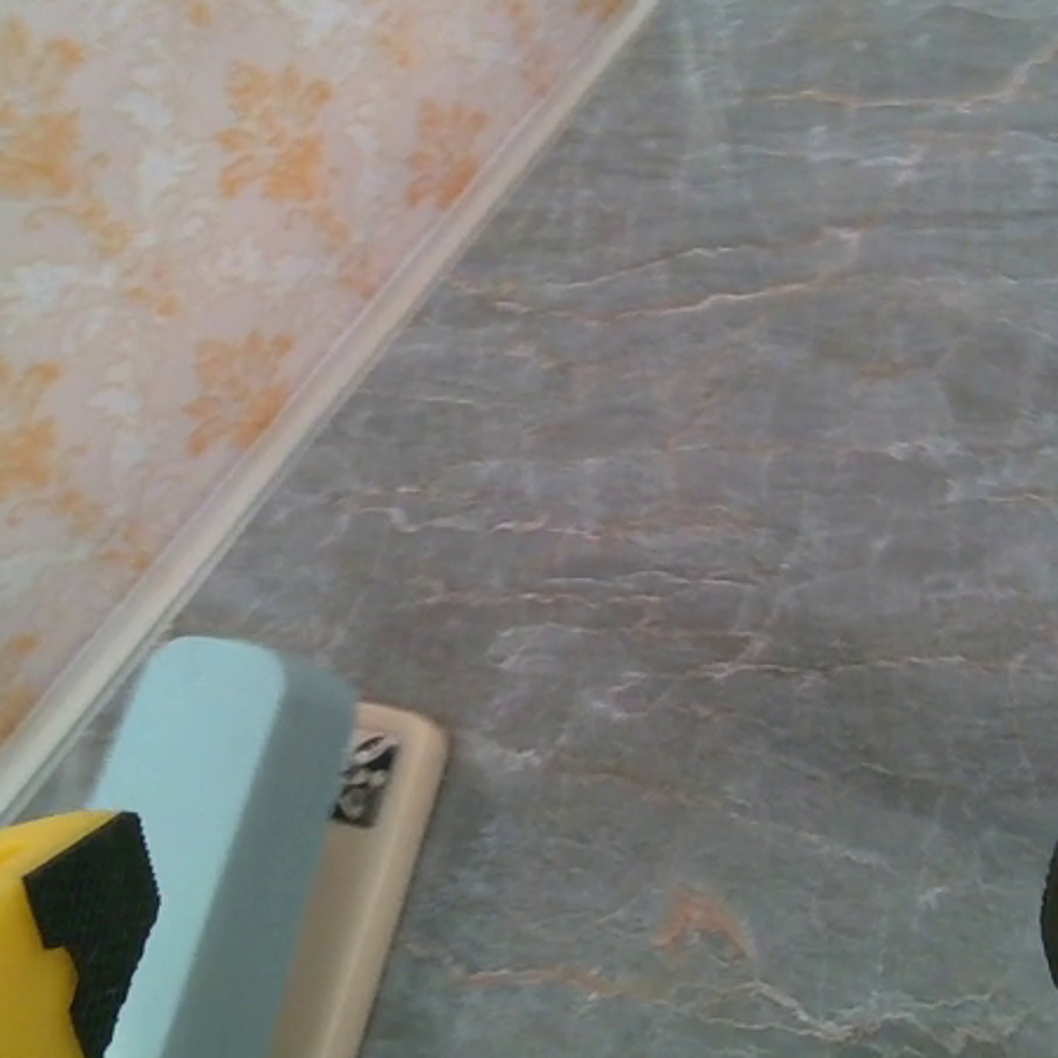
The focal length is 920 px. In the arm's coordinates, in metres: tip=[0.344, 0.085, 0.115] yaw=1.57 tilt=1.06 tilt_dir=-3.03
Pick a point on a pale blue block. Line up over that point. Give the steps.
Pale blue block: pixel (228, 801)
Going straight down, the gripper lands at: (719, 991)
Offset right in the image ~ -0.076 m
Offset up in the image ~ 0.024 m
Image right, in the arm's axes = (cos(yaw), sin(yaw)) = (cos(1.57), sin(1.57)) = (0.001, 1.000)
Image up, in the arm's axes = (-sin(yaw), cos(yaw)) = (-1.000, 0.001)
Move = offset right * image right + offset up * image up = -0.076 * (0.001, 1.000) + 0.024 * (-1.000, 0.001) = (-0.024, -0.076) m
New position = tip + move = (0.344, 0.085) + (-0.024, -0.076) = (0.320, 0.009) m
Length of the move = sqrt((-0.024)**2 + (-0.076)**2) = 0.080 m
Already lined up (within 0.02 m)? 0.080 >= 0.02, so no
